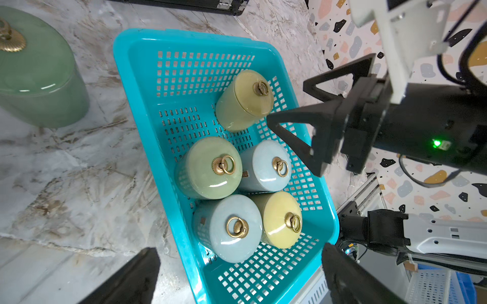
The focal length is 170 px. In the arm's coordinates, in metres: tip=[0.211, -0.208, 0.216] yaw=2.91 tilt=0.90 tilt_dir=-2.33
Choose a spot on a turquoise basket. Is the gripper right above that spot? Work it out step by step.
Turquoise basket: pixel (178, 68)
Spot straight below the gripper: (190, 233)
Gap right in the picture: about -0.024 m
Gap up in the picture: about 0.204 m
Picture right, in the arm's axes = (cos(yaw), sin(yaw)) = (cos(2.91), sin(2.91)) = (-0.973, 0.230)
Picture up, in the arm's axes = (-sin(yaw), cos(yaw)) = (-0.230, -0.973)
Move = gap right * picture right + gap up * picture up = -0.024 * (-0.973, 0.230) + 0.204 * (-0.230, -0.973) = (-0.024, -0.204) m
New position = tip + move = (0.211, -0.208) + (-0.024, -0.204) = (0.187, -0.412) m
Distance to move = sqrt((-0.024)^2 + (-0.204)^2) = 0.205 m
Lined up (within 0.02 m)? 0.205 >= 0.02, so no
